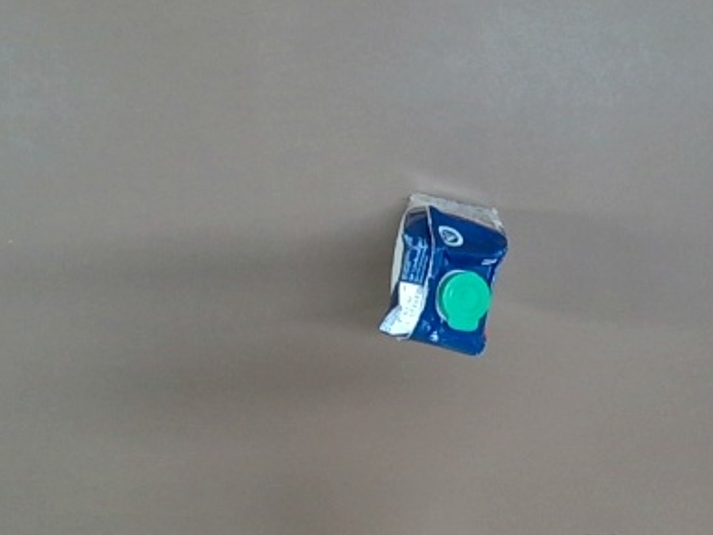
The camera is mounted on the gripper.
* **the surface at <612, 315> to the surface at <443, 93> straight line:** 9.6 inches
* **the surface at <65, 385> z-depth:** 27.1 inches
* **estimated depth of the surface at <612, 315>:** 24.4 inches
